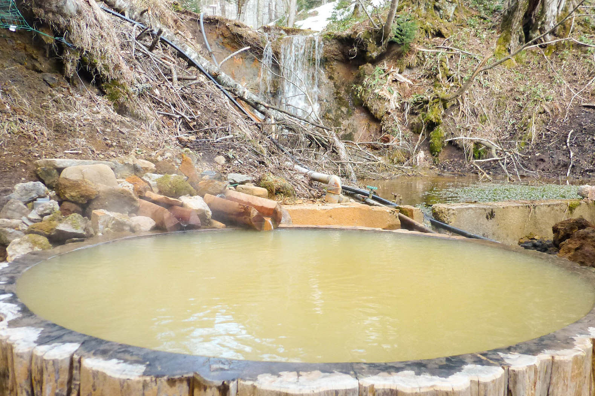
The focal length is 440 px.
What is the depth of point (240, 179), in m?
4.691
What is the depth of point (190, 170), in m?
4.148
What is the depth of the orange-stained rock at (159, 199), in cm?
340.8
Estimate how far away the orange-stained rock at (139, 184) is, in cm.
373.2
